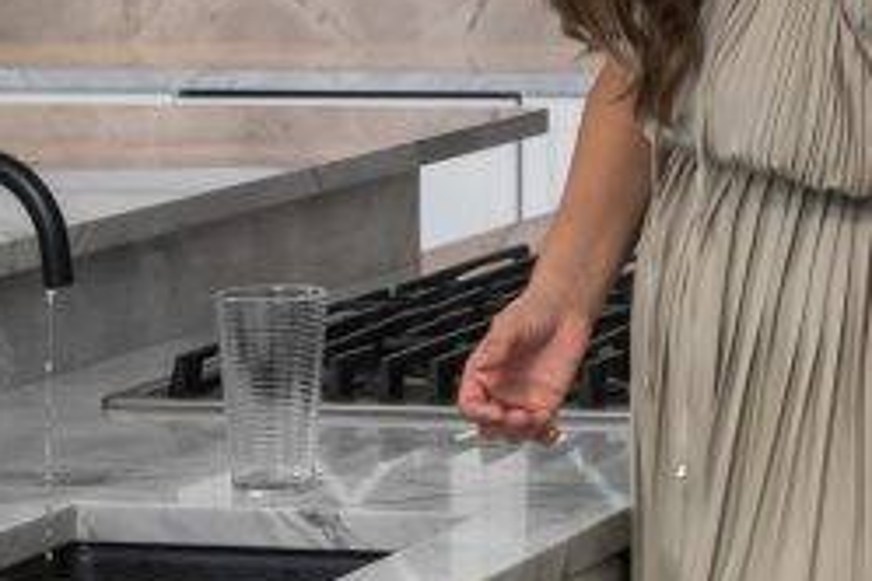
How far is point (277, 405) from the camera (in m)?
3.08
